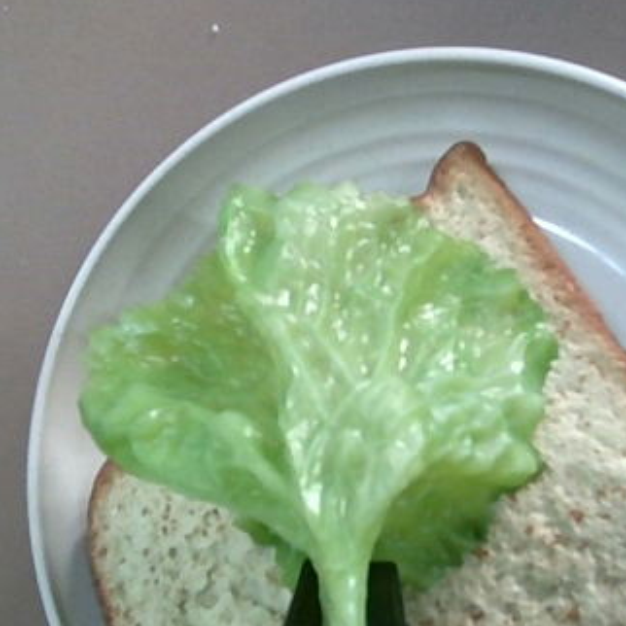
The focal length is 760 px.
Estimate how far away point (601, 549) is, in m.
0.162
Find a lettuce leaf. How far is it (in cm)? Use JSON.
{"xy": [335, 383], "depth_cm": 15.5}
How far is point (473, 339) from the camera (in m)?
0.161
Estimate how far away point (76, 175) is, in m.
0.221
